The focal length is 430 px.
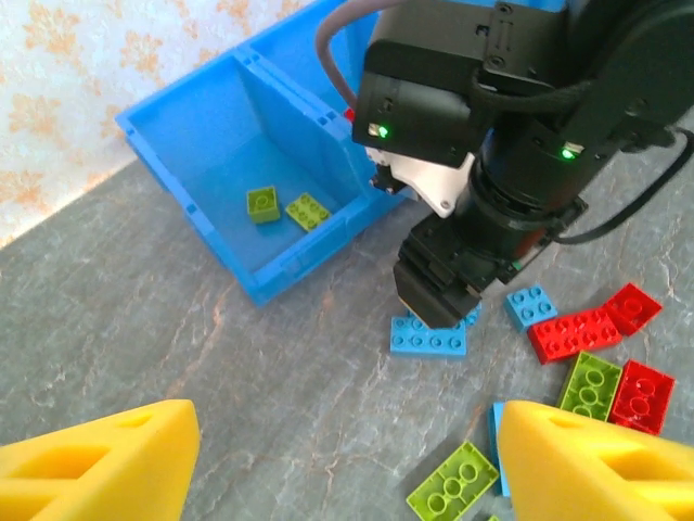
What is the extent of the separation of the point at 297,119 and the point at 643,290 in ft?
1.180

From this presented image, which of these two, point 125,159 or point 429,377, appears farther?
point 125,159

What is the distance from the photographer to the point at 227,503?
343mm

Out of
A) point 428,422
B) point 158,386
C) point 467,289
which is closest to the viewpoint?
point 467,289

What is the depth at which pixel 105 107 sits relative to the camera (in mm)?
531

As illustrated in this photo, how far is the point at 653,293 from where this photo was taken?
379mm

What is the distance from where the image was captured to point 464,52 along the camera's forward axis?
0.175 meters

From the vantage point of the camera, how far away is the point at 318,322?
41.1 cm

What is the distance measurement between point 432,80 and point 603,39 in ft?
0.220

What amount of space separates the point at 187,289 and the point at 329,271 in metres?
0.153

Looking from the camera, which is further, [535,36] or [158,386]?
[158,386]

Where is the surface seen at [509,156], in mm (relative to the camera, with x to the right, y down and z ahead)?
(82, -51, 209)

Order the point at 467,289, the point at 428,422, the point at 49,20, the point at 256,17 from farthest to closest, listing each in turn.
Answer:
1. the point at 256,17
2. the point at 49,20
3. the point at 428,422
4. the point at 467,289

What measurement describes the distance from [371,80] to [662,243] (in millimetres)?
364

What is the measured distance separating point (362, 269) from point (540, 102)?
28.0 centimetres

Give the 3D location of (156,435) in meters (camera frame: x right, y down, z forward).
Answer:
(-0.033, 0.031, 0.075)

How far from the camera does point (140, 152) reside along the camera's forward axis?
405 mm

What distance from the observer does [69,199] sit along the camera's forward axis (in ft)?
1.804

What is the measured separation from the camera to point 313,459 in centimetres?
35.0

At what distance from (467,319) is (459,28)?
0.252m

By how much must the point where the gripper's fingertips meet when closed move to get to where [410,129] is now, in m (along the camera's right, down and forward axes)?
(0.031, -0.097, 0.109)

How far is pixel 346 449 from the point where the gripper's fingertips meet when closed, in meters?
0.284

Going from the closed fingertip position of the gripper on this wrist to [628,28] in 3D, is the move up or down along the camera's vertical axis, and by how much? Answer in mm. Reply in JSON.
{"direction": "up", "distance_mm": 107}

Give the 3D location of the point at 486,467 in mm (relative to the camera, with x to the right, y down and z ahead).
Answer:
(107, 152, 314)

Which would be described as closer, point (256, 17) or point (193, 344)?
point (193, 344)

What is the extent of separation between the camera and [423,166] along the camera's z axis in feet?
0.946

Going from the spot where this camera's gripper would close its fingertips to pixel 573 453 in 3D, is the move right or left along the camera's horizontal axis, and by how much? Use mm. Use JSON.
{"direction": "right", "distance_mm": 36}
